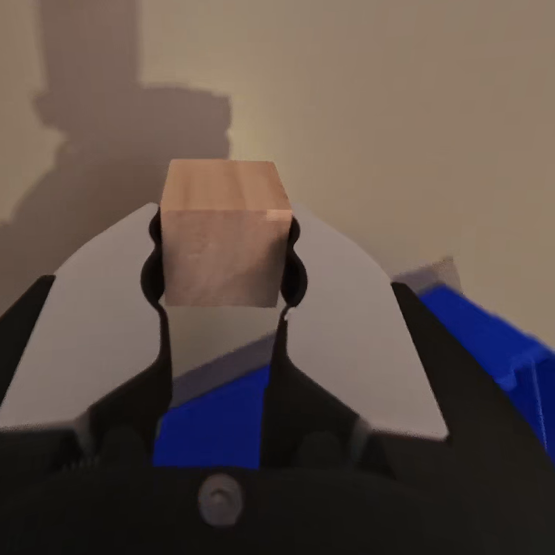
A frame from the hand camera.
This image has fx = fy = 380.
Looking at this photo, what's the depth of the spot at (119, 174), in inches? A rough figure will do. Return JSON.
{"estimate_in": 9}

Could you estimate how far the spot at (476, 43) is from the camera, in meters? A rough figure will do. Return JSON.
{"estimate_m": 0.24}

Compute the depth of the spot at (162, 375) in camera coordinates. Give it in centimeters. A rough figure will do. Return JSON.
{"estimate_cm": 7}

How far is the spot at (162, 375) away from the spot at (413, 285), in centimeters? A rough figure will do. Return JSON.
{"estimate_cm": 29}

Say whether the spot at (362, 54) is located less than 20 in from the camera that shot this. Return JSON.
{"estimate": true}

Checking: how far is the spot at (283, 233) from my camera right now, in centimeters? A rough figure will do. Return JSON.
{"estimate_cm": 11}

